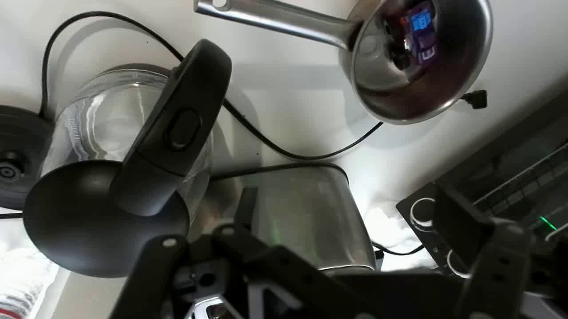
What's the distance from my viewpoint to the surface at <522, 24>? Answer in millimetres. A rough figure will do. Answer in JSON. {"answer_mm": 420}
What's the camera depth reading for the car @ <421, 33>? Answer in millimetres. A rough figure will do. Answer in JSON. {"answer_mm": 360}
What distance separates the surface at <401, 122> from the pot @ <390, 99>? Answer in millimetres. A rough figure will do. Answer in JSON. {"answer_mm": 52}
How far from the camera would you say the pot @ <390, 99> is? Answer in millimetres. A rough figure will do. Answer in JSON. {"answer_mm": 414}
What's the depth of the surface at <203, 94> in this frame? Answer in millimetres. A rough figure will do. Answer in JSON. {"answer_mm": 256}
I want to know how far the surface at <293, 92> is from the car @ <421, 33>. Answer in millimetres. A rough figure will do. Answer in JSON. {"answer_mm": 161}
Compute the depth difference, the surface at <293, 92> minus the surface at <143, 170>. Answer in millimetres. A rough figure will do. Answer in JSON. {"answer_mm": 169}
